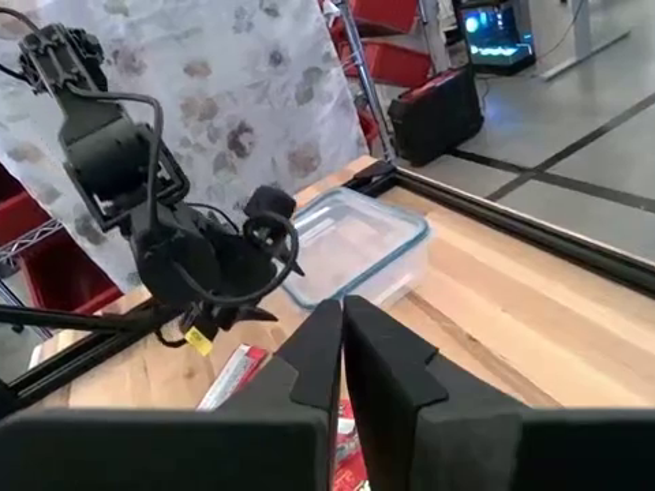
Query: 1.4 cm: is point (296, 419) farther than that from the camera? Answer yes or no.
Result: Yes
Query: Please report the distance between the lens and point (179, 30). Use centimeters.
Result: 107.5
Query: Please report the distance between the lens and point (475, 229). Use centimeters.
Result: 60.1
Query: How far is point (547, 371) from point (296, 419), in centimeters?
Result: 42.4
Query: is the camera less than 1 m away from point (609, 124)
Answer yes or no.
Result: No
